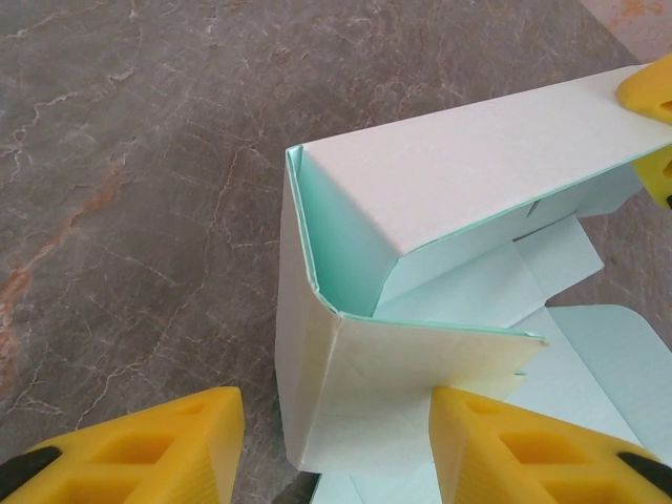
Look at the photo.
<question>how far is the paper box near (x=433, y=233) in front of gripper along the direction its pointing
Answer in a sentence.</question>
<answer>In the gripper's forward direction, the gap from the tips to the paper box near (x=433, y=233) measures 0.6 cm.</answer>
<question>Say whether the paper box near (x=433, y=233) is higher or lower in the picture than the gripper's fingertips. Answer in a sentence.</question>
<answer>In the picture, the paper box near (x=433, y=233) appears higher than the gripper's fingertips.</answer>
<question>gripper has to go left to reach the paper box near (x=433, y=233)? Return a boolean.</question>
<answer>false</answer>
